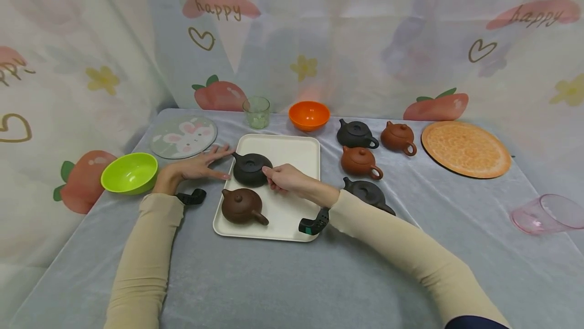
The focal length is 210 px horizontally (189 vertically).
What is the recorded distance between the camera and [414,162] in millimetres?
538

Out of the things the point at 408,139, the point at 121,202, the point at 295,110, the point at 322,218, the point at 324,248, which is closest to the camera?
the point at 322,218

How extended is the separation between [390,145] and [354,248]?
0.31 meters

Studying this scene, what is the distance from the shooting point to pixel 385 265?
0.39 meters

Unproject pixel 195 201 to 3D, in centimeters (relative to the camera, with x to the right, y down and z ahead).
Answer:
(-20.7, 9.1, 46.1)

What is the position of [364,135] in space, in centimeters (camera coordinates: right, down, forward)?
(18.5, -7.8, 53.4)

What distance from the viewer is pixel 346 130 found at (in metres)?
0.55

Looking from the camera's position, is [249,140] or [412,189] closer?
[412,189]

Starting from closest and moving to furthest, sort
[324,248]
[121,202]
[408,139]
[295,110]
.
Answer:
[324,248] → [121,202] → [408,139] → [295,110]

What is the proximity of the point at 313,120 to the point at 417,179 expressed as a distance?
31.1 cm

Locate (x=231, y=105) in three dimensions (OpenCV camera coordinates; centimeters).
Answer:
(-17.9, -19.7, 64.0)

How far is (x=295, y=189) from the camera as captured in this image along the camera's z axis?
395mm

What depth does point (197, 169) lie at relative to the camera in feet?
1.50

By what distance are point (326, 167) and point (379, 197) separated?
14.6 cm

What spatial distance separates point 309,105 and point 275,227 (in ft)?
1.24

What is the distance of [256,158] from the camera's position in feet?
1.58

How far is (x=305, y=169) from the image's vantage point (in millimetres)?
511

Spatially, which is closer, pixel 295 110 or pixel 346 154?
pixel 346 154

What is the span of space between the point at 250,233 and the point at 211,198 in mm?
126

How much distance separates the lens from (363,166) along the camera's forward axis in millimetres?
482

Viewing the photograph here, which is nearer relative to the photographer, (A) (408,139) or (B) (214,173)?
(B) (214,173)

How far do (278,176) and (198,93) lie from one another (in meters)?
0.40

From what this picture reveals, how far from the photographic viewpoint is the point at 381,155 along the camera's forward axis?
55.3cm
